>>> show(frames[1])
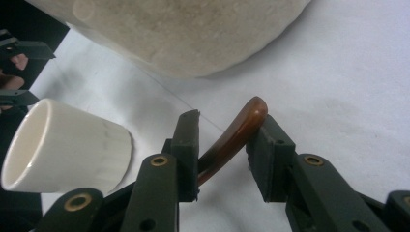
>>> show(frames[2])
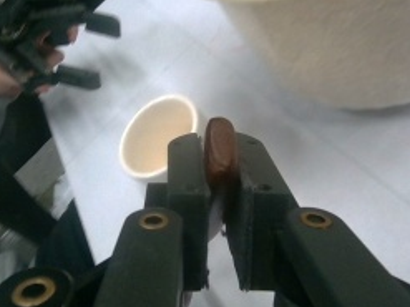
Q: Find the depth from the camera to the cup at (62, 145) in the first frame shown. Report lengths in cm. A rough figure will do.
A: 13
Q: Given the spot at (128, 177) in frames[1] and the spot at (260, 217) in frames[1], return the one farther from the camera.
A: spot at (128, 177) in frames[1]
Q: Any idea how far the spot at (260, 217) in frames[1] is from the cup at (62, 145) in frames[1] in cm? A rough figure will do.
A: 13
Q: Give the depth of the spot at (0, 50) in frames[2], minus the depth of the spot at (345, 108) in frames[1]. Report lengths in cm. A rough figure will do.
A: 23
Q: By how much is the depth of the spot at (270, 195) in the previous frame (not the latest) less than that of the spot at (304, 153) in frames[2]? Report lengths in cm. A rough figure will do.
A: 18
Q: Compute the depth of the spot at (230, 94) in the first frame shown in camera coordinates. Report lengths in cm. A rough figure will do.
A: 14
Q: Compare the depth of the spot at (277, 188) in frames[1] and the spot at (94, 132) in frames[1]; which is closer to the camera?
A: spot at (277, 188) in frames[1]
